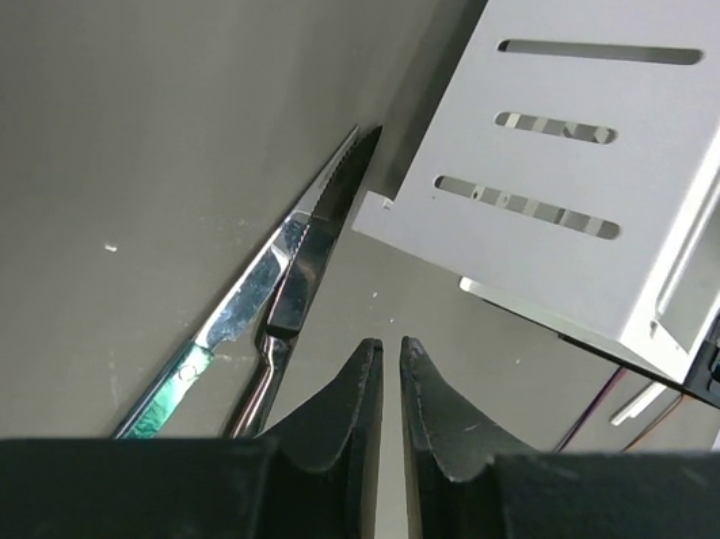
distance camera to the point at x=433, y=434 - 8 cm
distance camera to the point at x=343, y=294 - 27 cm
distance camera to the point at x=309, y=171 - 24 cm
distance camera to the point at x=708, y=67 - 16 cm
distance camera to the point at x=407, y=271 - 29 cm
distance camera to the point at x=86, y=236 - 20 cm
